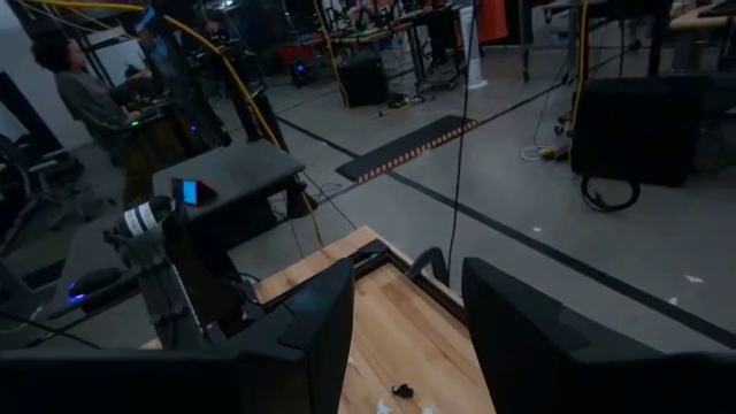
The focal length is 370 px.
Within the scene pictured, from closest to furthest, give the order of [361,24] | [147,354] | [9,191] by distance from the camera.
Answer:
1. [147,354]
2. [9,191]
3. [361,24]

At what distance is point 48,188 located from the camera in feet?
12.856

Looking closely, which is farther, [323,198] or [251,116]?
[323,198]

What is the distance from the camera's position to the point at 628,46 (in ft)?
11.735

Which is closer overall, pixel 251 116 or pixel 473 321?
pixel 473 321

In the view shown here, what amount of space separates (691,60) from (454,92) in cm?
280.8

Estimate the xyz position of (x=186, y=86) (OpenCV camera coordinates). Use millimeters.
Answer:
(-610, -405, 1239)

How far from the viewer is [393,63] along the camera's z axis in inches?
225.57

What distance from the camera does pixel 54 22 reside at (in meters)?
3.264

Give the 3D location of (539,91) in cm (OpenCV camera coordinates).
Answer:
(183.2, -126.8, 403.4)

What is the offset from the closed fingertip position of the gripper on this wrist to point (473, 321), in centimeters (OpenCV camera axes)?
(1.6, 1.0, -1.3)

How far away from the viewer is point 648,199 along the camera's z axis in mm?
2139

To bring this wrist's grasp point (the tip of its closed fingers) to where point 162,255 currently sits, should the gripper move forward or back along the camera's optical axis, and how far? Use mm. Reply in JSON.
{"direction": "forward", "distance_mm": 335}

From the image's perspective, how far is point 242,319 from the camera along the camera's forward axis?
786mm

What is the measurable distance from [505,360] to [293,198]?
115.90 inches

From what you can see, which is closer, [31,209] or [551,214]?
[551,214]

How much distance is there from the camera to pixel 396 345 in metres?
0.690

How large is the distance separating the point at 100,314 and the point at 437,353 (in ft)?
9.007

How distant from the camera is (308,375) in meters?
0.061

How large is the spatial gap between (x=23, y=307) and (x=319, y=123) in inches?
138.46

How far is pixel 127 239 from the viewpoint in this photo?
45.0cm

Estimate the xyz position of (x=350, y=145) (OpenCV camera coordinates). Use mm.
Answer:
(-221, -689, 4099)

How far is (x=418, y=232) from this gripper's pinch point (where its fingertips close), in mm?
2358

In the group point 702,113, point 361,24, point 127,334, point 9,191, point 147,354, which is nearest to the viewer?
point 147,354

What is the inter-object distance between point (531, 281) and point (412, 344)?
1.385 m

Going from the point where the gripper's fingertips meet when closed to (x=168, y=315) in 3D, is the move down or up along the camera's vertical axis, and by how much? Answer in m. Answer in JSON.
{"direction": "down", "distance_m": 0.099}

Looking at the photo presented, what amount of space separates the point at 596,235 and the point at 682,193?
60.7cm
